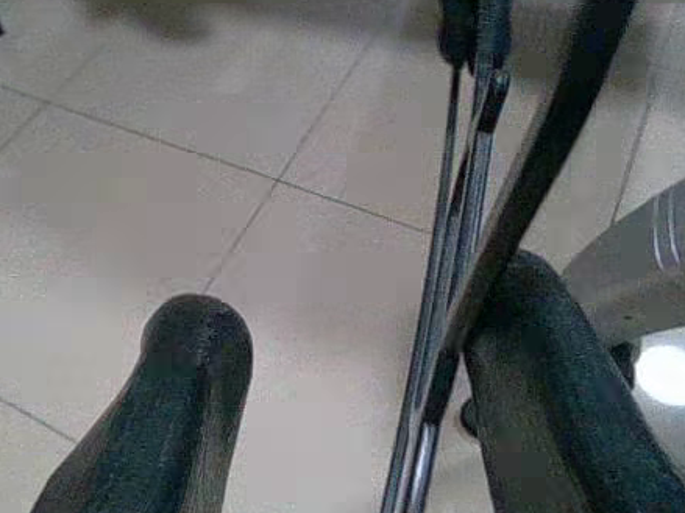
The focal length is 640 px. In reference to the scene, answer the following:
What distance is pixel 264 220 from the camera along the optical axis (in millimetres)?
1097

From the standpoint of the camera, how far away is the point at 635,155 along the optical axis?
1.161 metres

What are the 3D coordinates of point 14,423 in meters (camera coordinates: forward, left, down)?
(0.900, 0.486, 0.248)

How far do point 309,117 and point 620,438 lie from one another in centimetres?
120.1

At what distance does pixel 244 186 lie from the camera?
114.0cm

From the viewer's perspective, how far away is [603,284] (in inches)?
20.62

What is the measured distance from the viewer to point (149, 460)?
0.062 meters

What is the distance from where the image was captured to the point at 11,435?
89.0 centimetres

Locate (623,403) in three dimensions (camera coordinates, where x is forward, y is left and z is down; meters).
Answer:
(0.069, -0.030, 0.016)

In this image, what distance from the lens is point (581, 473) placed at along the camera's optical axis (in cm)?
6.5

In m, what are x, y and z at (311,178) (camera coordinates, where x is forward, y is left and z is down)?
(1.148, 0.058, -0.138)

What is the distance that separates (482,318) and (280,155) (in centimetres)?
111.2

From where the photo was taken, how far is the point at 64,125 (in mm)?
1229

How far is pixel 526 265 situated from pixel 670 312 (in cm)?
45.6

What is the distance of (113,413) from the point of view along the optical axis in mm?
70
